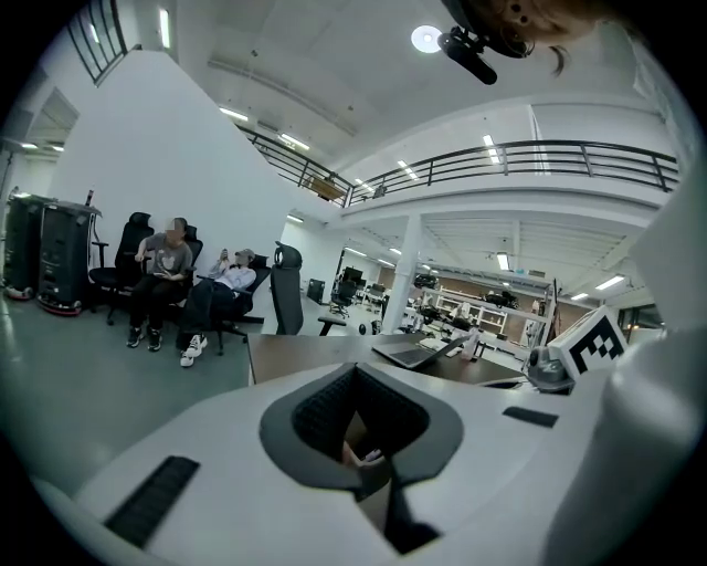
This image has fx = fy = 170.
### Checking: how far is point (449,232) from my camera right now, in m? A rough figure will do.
3.4

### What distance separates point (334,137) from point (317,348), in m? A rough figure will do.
7.3

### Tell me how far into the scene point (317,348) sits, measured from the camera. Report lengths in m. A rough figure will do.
0.6

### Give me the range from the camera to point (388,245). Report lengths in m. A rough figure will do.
5.4

